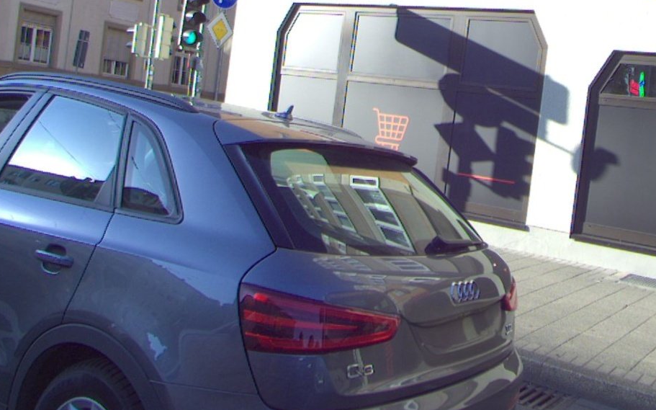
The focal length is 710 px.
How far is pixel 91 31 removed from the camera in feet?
95.0

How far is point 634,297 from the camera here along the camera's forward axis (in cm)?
750

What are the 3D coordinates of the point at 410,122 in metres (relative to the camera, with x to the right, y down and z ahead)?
(1.27, -1.22, 10.76)

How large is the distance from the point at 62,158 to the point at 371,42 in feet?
27.6

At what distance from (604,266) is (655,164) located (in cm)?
144

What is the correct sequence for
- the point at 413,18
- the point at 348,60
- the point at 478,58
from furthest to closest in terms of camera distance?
the point at 348,60
the point at 413,18
the point at 478,58

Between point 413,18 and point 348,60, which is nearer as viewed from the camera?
point 413,18

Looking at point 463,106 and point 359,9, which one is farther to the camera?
point 359,9

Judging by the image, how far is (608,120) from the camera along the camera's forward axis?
8.90m

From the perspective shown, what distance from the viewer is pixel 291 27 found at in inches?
482

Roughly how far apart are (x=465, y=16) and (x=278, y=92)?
3717 millimetres

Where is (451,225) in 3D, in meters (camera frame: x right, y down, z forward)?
(0.50, 0.08, 2.85)

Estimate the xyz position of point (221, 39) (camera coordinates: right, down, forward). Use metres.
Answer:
(-1.56, -2.38, 10.78)

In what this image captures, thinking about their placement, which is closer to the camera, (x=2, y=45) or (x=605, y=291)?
(x=605, y=291)

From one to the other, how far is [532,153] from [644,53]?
199cm

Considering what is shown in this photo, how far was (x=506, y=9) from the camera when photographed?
31.8ft

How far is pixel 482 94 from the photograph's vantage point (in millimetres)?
9995

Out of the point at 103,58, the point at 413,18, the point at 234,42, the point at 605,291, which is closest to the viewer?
the point at 605,291

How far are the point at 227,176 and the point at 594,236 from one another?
7737 mm

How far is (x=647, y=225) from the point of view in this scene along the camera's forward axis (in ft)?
28.4

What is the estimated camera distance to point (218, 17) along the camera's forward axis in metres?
10.7

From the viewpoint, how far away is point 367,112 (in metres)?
11.3

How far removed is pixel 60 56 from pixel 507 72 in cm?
2274
